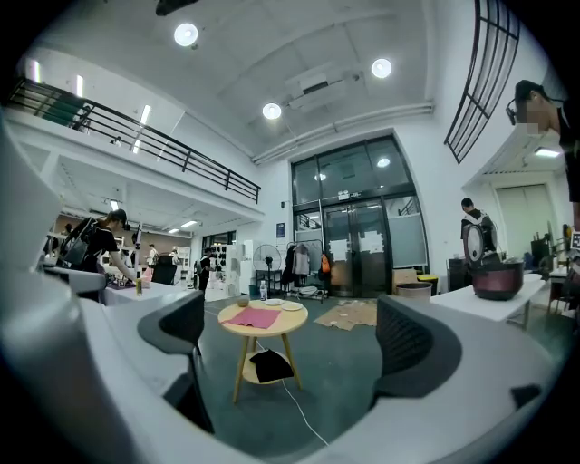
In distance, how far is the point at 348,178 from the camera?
3.805 metres

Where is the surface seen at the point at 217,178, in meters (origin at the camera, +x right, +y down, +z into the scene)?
(-1.992, -1.397, 3.462)

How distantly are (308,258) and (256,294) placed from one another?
6.209 ft

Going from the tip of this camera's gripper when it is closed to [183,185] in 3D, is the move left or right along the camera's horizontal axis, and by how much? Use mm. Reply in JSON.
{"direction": "left", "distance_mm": 2246}

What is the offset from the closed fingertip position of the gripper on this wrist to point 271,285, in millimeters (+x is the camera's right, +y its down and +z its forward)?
(-471, 1586, 3661)

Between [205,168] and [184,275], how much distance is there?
4875mm

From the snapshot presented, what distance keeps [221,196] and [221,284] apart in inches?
126.52

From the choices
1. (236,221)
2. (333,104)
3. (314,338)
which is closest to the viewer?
(314,338)

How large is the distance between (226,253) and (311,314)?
3762 millimetres

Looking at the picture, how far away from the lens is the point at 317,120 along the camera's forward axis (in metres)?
3.734

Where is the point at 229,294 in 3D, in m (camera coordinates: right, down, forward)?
(-1.930, 2.208, 4.065)

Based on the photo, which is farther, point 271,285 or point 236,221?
point 236,221

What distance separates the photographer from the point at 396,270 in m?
2.471

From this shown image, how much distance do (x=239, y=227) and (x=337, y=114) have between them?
17.374 ft

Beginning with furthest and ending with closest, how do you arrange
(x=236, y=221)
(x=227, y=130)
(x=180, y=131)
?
1. (x=236, y=221)
2. (x=227, y=130)
3. (x=180, y=131)

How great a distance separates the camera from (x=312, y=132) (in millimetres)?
3777

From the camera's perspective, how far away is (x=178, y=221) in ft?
14.861

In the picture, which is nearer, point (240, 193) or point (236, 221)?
point (240, 193)

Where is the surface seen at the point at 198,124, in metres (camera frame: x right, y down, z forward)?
(-2.656, -3.078, 3.004)

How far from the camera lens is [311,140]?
416.1cm

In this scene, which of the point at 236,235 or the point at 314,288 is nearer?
the point at 314,288

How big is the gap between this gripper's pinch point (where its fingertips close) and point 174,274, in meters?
2.319

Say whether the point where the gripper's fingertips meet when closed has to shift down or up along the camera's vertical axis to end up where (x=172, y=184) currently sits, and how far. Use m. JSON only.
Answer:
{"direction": "up", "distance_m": 0.964}

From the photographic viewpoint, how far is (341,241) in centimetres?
358.1

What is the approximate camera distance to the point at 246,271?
4027mm

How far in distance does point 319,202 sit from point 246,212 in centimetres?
227.1

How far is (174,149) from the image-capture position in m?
2.349
